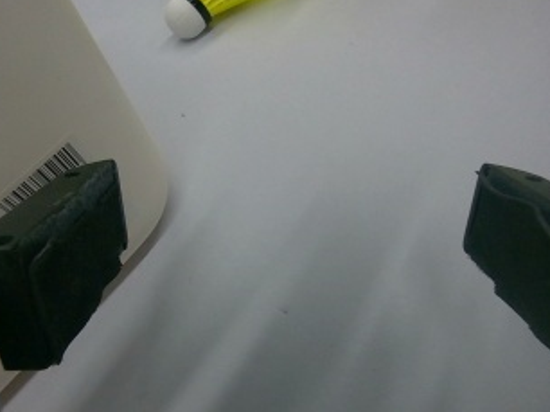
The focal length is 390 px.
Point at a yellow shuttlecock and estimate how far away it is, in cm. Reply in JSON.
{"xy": [193, 18], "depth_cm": 24.8}
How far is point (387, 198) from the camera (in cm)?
14.7
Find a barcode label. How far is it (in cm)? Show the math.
Position in the image: (65, 161)
Endpoints: (3, 211), (78, 151)
Span in pixels = √((78 - 3)² + (211 - 151)²) = 96 px
Actual span ≈ 2.6 cm
Depth = focal length × actual span / span in pixels = 390 × 2.6 / 96 = 10.6 cm
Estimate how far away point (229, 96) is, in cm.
21.2
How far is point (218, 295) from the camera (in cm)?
14.0
